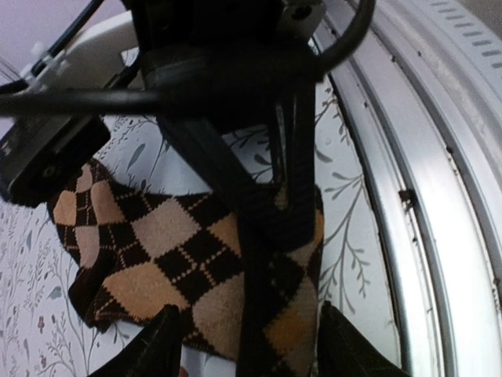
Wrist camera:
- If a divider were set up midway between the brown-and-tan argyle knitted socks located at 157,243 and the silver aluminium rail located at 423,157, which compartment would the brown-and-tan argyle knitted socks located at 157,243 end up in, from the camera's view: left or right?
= left
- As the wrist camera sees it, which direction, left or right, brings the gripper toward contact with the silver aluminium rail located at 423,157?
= right
